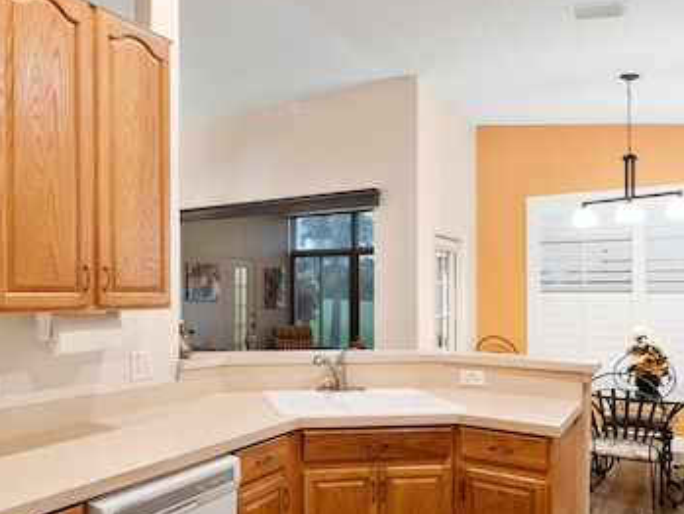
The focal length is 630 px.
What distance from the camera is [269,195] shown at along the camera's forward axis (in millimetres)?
5416

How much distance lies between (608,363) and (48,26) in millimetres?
5279

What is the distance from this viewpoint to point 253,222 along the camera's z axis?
8.22m

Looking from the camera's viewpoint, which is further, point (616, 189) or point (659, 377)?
point (616, 189)

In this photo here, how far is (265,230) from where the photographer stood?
8169mm

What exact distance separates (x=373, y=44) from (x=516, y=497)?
280 centimetres

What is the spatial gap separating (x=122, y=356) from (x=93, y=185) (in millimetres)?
746

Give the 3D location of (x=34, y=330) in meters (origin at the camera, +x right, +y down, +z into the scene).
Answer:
(-1.07, 0.25, 2.04)

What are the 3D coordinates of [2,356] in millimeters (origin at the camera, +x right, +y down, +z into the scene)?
(-1136, 330, 1946)

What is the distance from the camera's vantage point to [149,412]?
2.38 m

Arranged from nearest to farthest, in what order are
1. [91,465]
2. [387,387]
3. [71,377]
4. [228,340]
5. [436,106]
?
[91,465] < [71,377] < [387,387] < [436,106] < [228,340]

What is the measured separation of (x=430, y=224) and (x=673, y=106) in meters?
2.04

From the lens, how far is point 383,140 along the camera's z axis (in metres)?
4.90

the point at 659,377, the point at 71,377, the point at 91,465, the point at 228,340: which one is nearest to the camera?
the point at 91,465

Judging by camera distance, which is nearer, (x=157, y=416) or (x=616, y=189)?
(x=157, y=416)

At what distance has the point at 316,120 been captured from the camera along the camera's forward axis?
5218mm

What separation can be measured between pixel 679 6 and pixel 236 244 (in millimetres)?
5504

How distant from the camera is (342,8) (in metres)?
3.58

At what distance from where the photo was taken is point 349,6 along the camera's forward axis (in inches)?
140

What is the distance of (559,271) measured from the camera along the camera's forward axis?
595 cm

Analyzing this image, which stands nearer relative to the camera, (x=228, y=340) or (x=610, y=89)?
(x=610, y=89)

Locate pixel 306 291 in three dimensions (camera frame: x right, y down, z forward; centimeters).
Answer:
(-43, 40, 726)

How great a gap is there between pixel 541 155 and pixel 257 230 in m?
3.62
